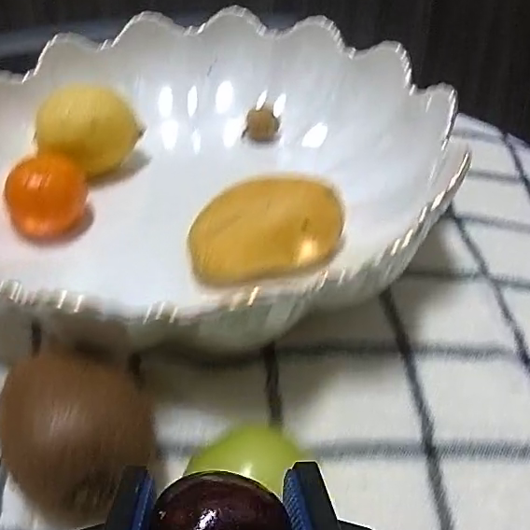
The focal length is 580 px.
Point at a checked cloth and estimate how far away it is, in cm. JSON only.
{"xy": [490, 397], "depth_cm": 23.1}
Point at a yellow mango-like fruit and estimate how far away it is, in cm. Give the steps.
Pixel: (266, 231)
Opposite edges: (188, 242), (344, 215)
Size in the image = √((344 − 188)² + (242 − 215)²) = 158 px
Actual size ≈ 7.4 cm
Depth = focal length × actual size ÷ size in the image = 580 × 7.4 ÷ 158 = 27.2 cm
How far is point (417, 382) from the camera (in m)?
0.239
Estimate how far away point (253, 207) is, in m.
0.258
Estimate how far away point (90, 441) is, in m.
0.179
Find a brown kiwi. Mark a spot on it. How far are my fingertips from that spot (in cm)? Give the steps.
Where the fingertips would meet: at (222, 487), depth ≈ 12.9 cm
Brown kiwi: at (75, 430), depth ≈ 18.0 cm
Ahead = object depth − fingertip depth = 18.0 − 12.9 = 5.1 cm
Right of the fingertips ≈ -4.7 cm
Down from the fingertips ≈ -0.4 cm
Straight-line distance = √(ahead² + right² + down²) = √(5.1² + (-4.7)² + (-0.4)²) = 6.9 cm
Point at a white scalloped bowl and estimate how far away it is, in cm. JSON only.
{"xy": [397, 99], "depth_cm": 30.2}
